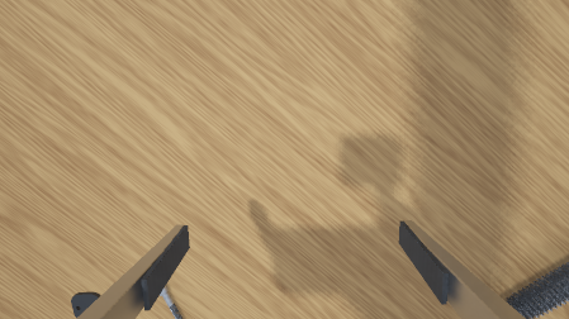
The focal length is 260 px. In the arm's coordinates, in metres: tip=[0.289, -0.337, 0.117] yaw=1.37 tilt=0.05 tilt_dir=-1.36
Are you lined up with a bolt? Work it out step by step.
Bolt: at (171, 305)
Going straight down, the gripper lands at: (297, 174)
Error right in the image: about -0.111 m
Error up in the image: about -0.116 m
Image right, in the arm's axes = (cos(yaw), sin(yaw)) = (cos(1.37), sin(1.37)) = (0.199, 0.980)
Image up, in the arm's axes = (-sin(yaw), cos(yaw)) = (-0.980, 0.199)
Move = error right * image right + error up * image up = -0.111 * (0.199, 0.980) + (-0.116) * (-0.980, 0.199) = (0.092, -0.132) m
Target = tip + move = (0.289, -0.337) + (0.092, -0.132) = (0.381, -0.469) m
Length of the move = sqrt(0.092^2 + (-0.132)^2) = 0.161 m
Lined up (within 0.02 m)? 0.161 >= 0.02, so no
